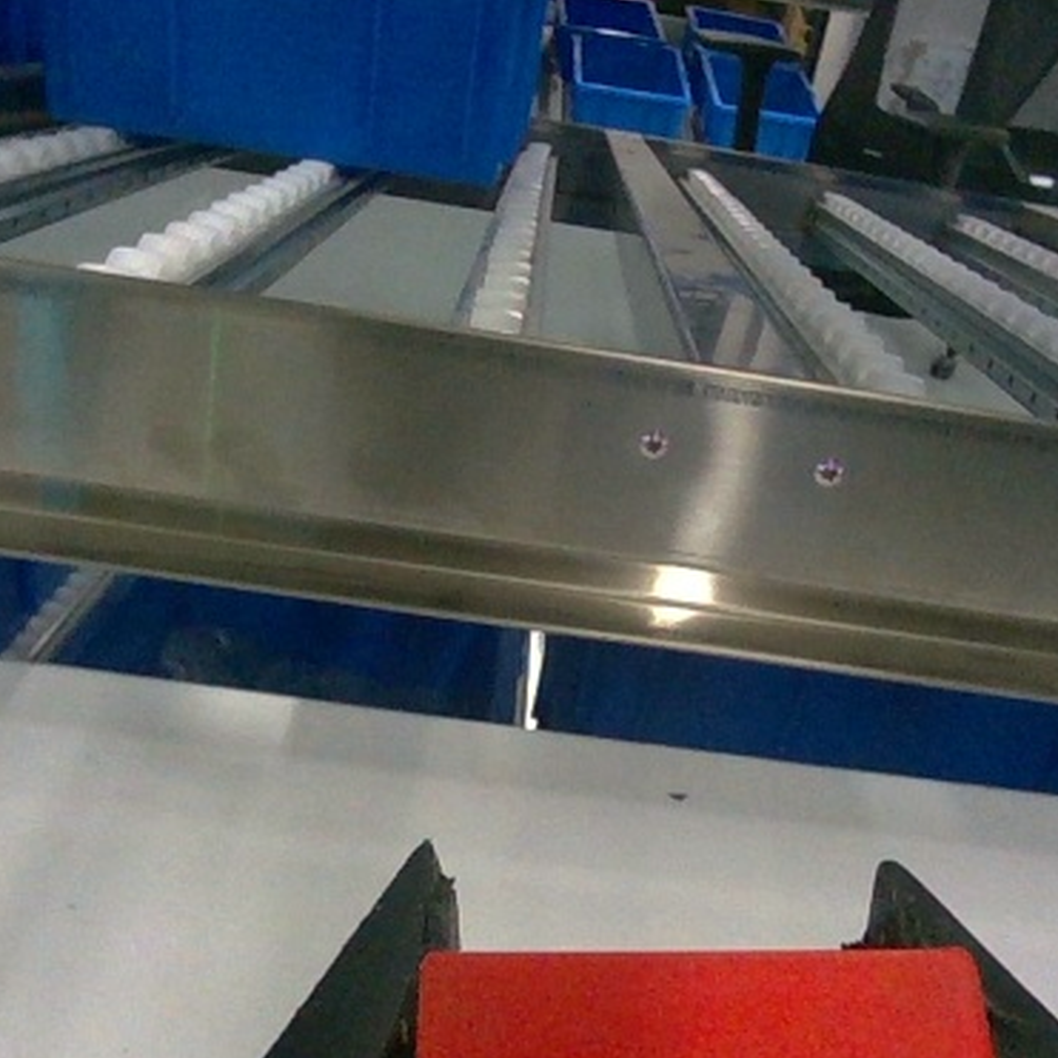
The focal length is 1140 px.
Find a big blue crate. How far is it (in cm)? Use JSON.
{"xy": [349, 44], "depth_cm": 77.3}
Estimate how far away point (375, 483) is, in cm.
37.4
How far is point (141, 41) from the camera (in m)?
0.77
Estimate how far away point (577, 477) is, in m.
0.37
